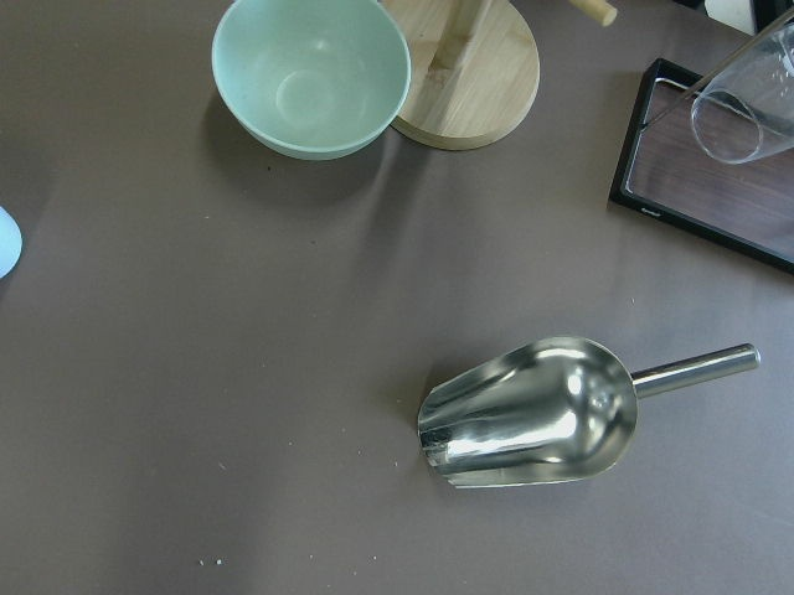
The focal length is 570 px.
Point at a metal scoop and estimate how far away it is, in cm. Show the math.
Location: (544, 414)
Opposite edges: (584, 339), (594, 474)
Apparent size = √((594 − 584)² + (474 − 339)²) = 135 px
Physical size ≈ 9.2 cm
Depth = focal length × physical size ÷ apparent size = 570 × 9.2 ÷ 135 = 38.8 cm
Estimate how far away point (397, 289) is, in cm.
42.9
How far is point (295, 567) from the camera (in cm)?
38.2
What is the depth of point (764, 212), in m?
0.488
